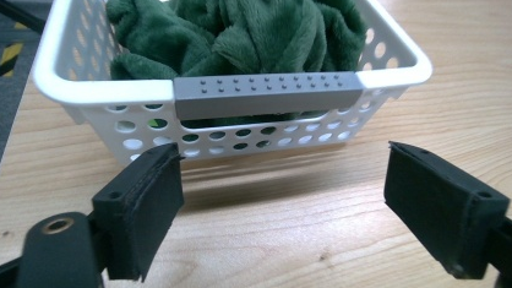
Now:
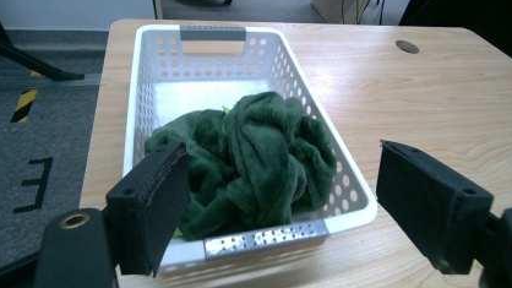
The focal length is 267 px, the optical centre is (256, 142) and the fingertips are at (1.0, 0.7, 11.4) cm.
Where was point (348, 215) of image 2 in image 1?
[391, 70]
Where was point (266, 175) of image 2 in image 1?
[271, 11]
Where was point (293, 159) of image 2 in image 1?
[309, 1]
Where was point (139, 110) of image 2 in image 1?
out of view
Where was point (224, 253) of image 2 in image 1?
[206, 96]
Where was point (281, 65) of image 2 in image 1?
out of view
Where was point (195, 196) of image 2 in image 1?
[174, 72]
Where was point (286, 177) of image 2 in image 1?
[300, 15]
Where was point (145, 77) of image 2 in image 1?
out of view
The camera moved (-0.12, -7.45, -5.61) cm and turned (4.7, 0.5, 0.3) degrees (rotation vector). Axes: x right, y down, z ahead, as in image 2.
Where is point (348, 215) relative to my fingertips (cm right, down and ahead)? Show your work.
Same point in image 1: (391, 70)
Lens distortion: small
Without the rotation = (391, 70) rotated by (-4.7, -0.5, -0.3) degrees = (385, 93)
Disparity in y = 93 − 215 = -122 px
Pixels from centre = 93 − 142 = -49 px
Depth = (focal length × move down − pixels from centre × move ahead) / disparity = (267 × (-7.45) − (-49) × (-5.61)) / (-122) = (-1989.15 − 274.89) / (-122) = -2264.04 / (-122) = 18.6 cm
Right of the camera = (x − centre x) × depth / focal length = (348 − 256) × 18.6 / 267 = 6.4 cm
Down from the camera = (y − centre y) × depth / focal length = (215 − 142) × 18.6 / 267 = 5.1 cm
From the fingertips = (right, down, depth) − fingertips = (6.4, 5.1, 18.6) − (1.0, 0.7, 11.4) = (5.4, 4.4, 7.2) cm
Would closing now pinch that exact spot? no
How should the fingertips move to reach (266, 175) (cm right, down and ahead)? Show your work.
Same point in image 1: (271, 11)
Lens distortion: small
Without the rotation = (271, 11) rotated by (-4.7, -0.5, -0.3) degrees = (268, 37)
Disparity in y = 37 − 175 = -138 px
Pixels from centre = 37 − 142 = -105 px
Depth = (focal length × move down − pixels from centre × move ahead) / disparity = (267 × (-7.45) − (-105) × (-5.61)) / (-138) = (-1989.15 − 589.05) / (-138) = -2578.2 / (-138) = 18.7 cm
Right of the camera = (x − centre x) × depth / focal length = (266 − 256) × 18.7 / 267 = 0.7 cm
Down from the camera = (y − centre y) × depth / focal length = (175 − 142) × 18.7 / 267 = 2.3 cm
From the fingertips = (right, down, depth) − fingertips = (0.7, 2.3, 18.7) − (1.0, 0.7, 11.4) = (-0.3, 1.6, 7.3) cm
Would closing now pinch that exact spot? no
